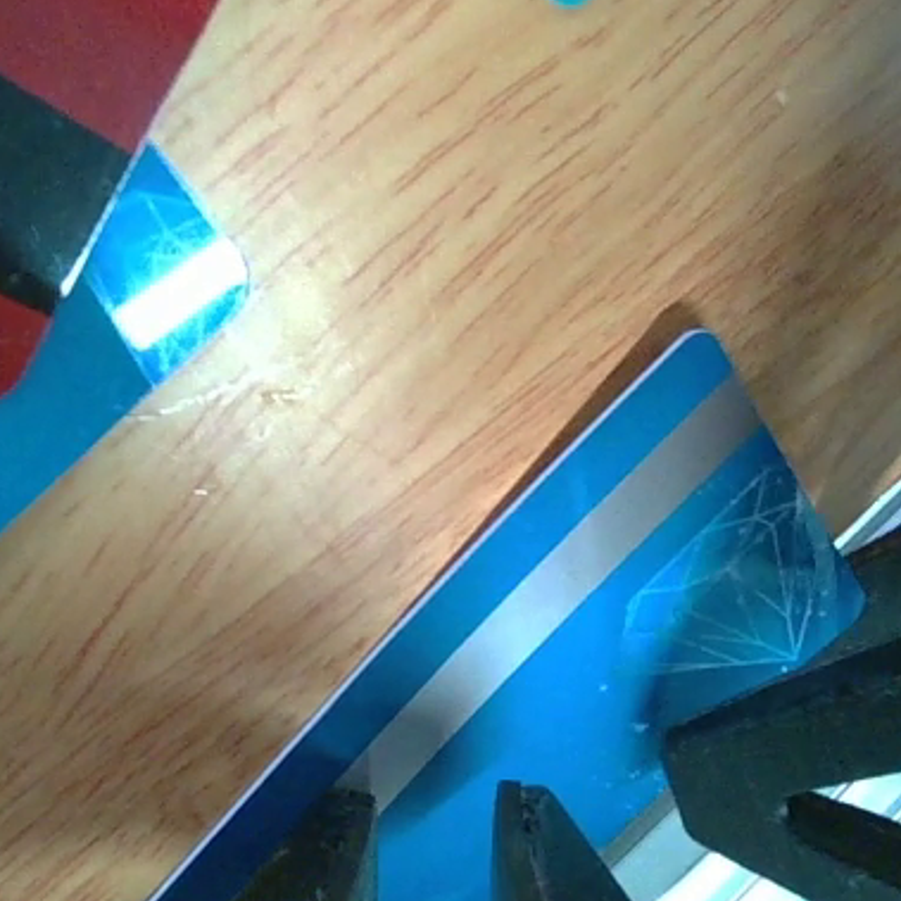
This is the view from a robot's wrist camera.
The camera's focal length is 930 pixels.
How far must the fingertips go to be at the blue card at 664,571, in cm?
Answer: 3.9 cm
